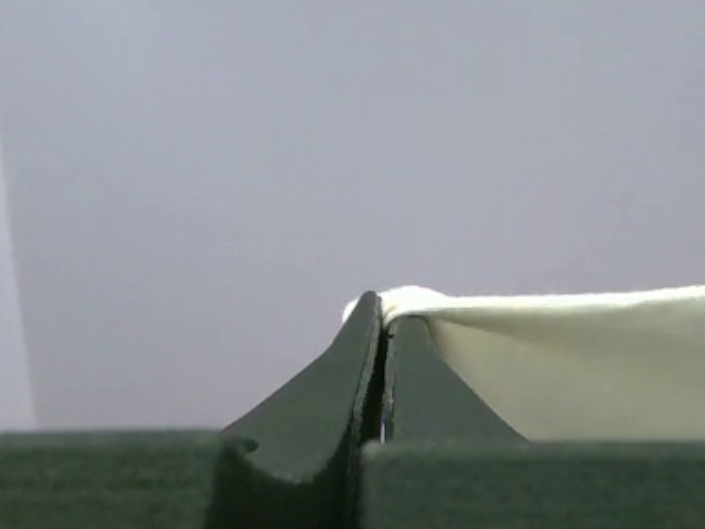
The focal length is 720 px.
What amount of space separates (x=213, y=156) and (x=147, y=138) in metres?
0.063

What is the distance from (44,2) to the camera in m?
0.668

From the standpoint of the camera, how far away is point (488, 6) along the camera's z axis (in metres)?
0.674

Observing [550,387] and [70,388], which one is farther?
[70,388]

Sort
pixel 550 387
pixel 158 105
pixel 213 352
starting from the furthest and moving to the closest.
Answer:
pixel 213 352 → pixel 158 105 → pixel 550 387

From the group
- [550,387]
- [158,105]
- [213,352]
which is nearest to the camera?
[550,387]

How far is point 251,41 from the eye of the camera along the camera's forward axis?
676mm

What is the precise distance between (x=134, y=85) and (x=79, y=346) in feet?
0.861

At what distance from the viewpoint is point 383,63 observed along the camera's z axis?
26.92 inches

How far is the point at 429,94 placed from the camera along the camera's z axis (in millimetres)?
692

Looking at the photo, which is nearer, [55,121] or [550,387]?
[550,387]

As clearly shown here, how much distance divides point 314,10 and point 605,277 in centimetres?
40.4

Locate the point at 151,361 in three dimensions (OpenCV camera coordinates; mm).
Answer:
(-199, 96, 743)

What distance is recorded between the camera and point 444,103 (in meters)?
0.694

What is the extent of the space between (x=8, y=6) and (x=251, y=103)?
235mm

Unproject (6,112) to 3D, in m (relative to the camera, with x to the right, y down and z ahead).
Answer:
(-0.323, -0.143, 0.691)

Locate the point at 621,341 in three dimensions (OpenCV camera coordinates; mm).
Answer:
(58, 16, 150)

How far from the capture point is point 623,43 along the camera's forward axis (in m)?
0.687

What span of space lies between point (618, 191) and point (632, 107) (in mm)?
88

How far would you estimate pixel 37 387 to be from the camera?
0.744 meters

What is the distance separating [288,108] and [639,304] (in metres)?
0.579

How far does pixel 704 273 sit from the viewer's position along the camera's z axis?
2.452 ft
